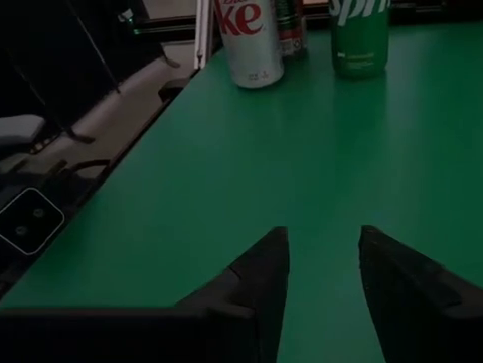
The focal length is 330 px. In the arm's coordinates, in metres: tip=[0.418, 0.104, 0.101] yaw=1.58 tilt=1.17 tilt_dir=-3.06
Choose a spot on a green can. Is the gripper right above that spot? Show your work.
Green can: at (359, 44)
Going straight down, the gripper lands at: (340, 351)
Offset right in the picture ≈ 0.057 m
Offset up in the picture ≈ 0.297 m
Picture right, in the arm's axes = (cos(yaw), sin(yaw)) = (cos(1.58), sin(1.58)) = (-0.009, 1.000)
Picture up, in the arm's axes = (-sin(yaw), cos(yaw)) = (-1.000, -0.009)
Move = offset right * picture right + offset up * picture up = 0.057 * (-0.009, 1.000) + 0.297 * (-1.000, -0.009) = (-0.298, 0.054) m
Goal = tip + move = (0.418, 0.104) + (-0.298, 0.054) = (0.120, 0.158) m
Distance to move = sqrt((-0.298)^2 + 0.054^2) = 0.303 m
Lined up (within 0.02 m)? 0.303 >= 0.02, so no
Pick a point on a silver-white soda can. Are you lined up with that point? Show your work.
Silver-white soda can: at (257, 46)
Going straight down, the gripper lands at: (340, 351)
Offset right in the picture ≈ -0.057 m
Offset up in the picture ≈ 0.302 m
Picture right, in the arm's axes = (cos(yaw), sin(yaw)) = (cos(1.58), sin(1.58)) = (-0.009, 1.000)
Picture up, in the arm's axes = (-sin(yaw), cos(yaw)) = (-1.000, -0.009)
Move = offset right * picture right + offset up * picture up = -0.057 * (-0.009, 1.000) + 0.302 * (-1.000, -0.009) = (-0.301, -0.060) m
Goal = tip + move = (0.418, 0.104) + (-0.301, -0.060) = (0.117, 0.044) m
Distance to move = sqrt((-0.301)^2 + (-0.060)^2) = 0.307 m
Lined up (within 0.02 m)? 0.307 >= 0.02, so no
